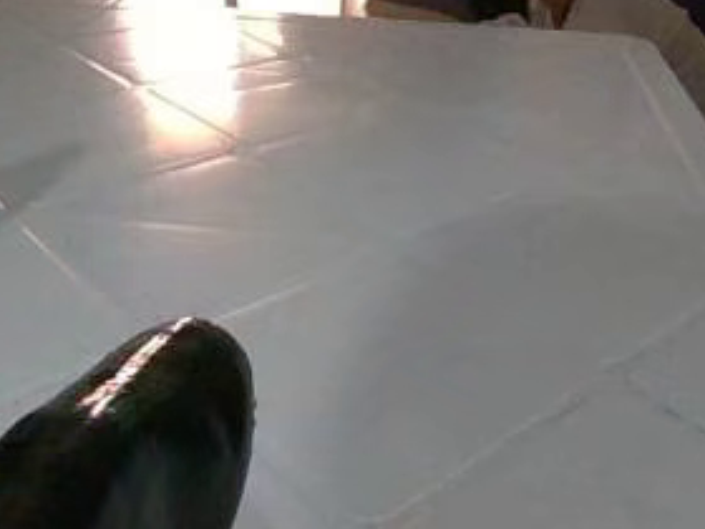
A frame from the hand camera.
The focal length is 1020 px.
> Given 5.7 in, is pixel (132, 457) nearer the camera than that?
Yes.
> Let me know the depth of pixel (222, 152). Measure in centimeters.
48.1 cm.
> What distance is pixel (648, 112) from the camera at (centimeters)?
57.9 cm.
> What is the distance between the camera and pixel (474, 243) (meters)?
0.394 m.
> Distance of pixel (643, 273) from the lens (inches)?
14.8 in.
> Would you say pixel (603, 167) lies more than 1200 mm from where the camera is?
No.
